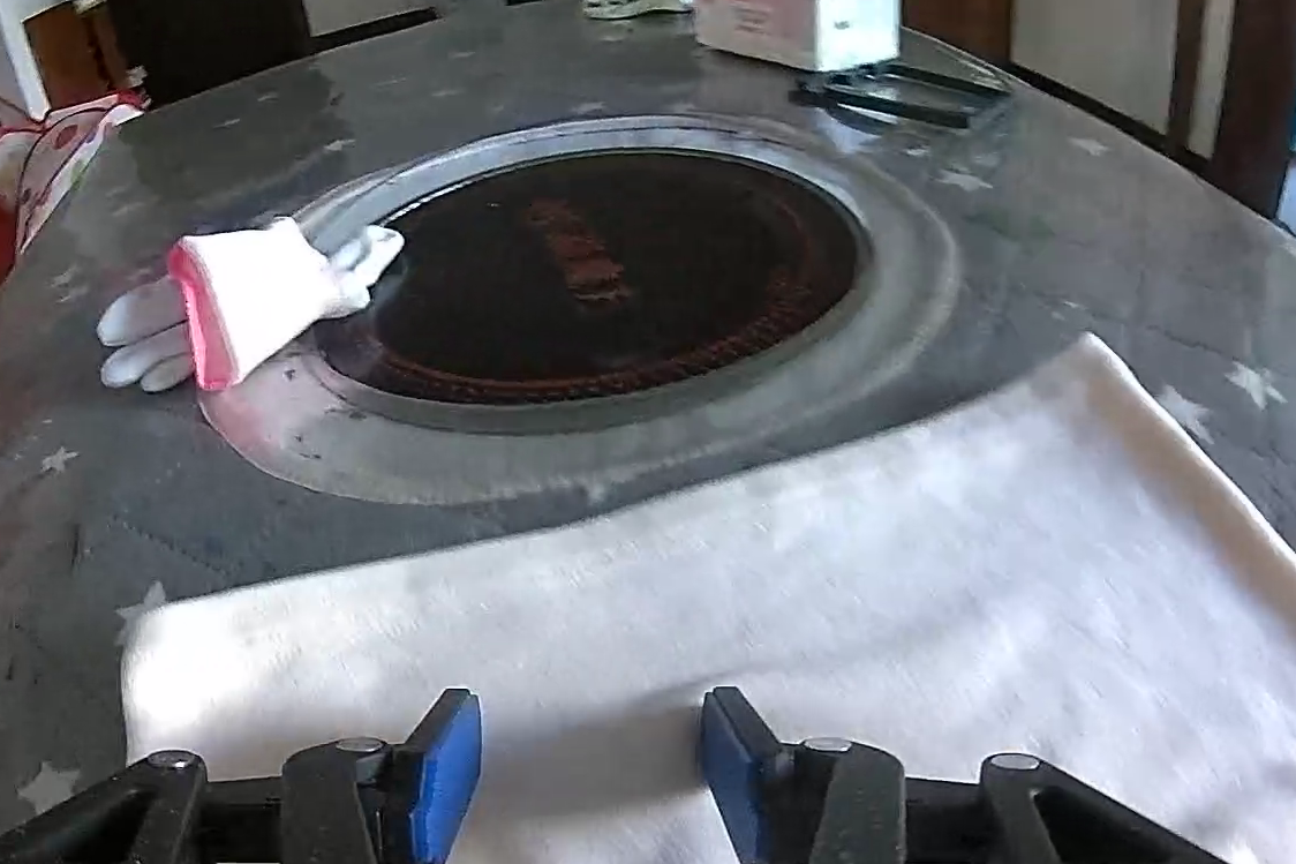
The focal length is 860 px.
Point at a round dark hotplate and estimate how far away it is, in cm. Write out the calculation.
Location: (616, 272)
Edge pixels: (372, 304), (858, 243)
Apparent size = √((858 − 372)² + (304 − 243)²) = 490 px
Real size ≈ 20.1 cm
Depth = focal length × real size / apparent size = 860 × 20.1 / 490 = 35.3 cm
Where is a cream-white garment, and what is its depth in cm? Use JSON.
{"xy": [1025, 569], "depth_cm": 18.8}
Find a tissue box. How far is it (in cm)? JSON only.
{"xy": [795, 1], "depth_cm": 46.9}
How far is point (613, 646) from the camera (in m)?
0.188
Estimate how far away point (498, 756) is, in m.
0.172
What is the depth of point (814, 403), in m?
0.255
